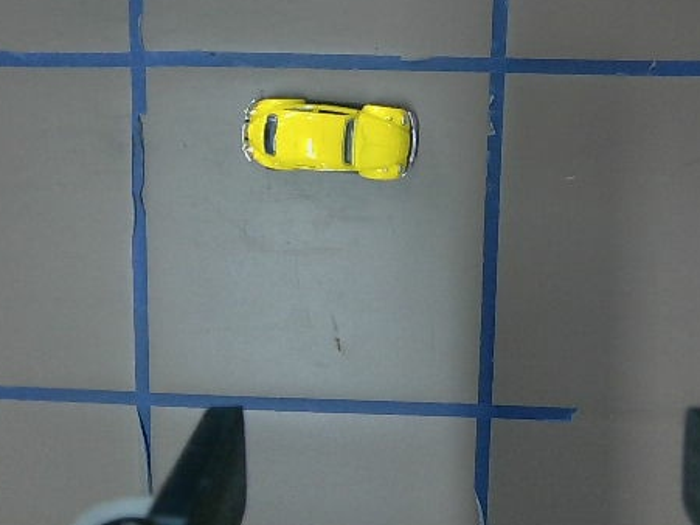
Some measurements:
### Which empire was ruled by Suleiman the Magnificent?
The Ottoman Empire

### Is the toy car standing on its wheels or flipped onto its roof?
The toy car is standing on its wheels.

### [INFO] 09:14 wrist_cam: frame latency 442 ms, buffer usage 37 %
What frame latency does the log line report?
The log line reports a frame latency of 442 ms.

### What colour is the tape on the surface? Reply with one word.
Blue

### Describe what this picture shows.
A yellow toy car sits on a grey surface marked with lines of blue tape, with dark gripper parts visible near the bottom edge.

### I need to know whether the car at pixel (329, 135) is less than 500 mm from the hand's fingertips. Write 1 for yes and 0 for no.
1

